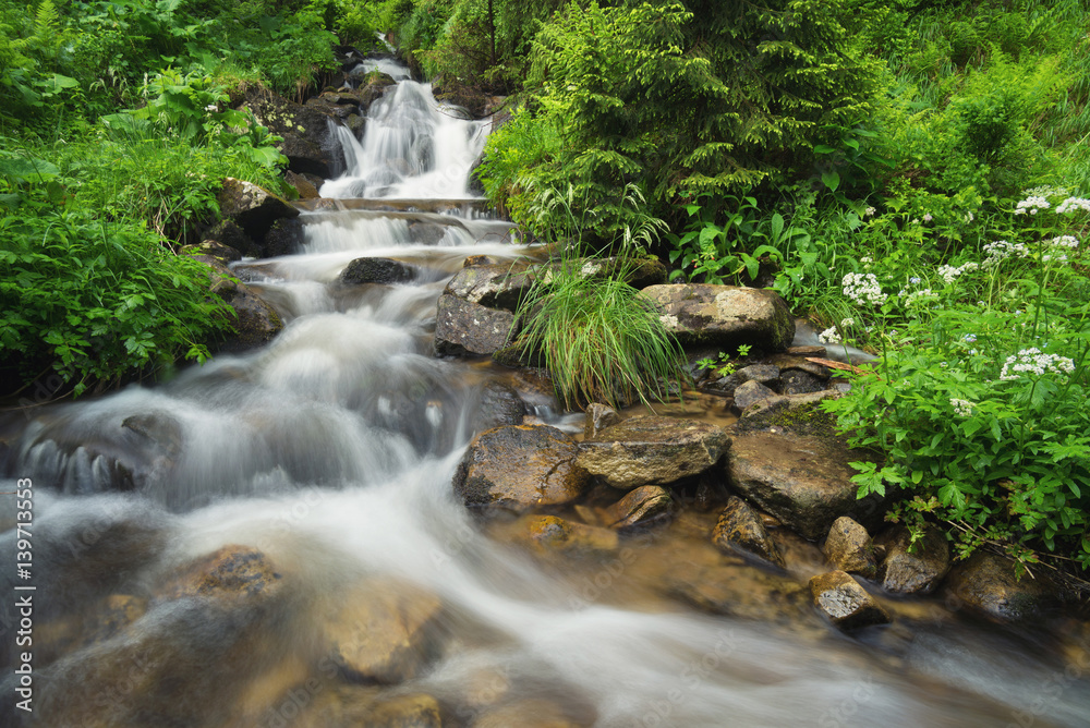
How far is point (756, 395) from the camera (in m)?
4.305
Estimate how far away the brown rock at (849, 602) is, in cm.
262.3
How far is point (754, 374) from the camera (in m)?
4.566
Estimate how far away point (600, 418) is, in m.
4.180
